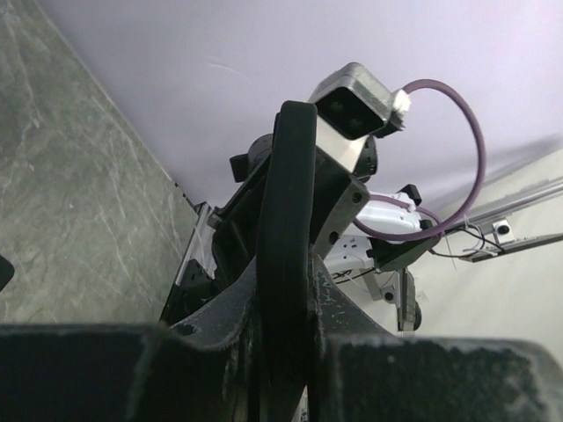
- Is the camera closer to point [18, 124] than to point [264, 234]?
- No.
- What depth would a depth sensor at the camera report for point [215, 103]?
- Approx. 77.9 centimetres.
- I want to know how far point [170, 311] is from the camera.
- Approx. 63.8 centimetres.
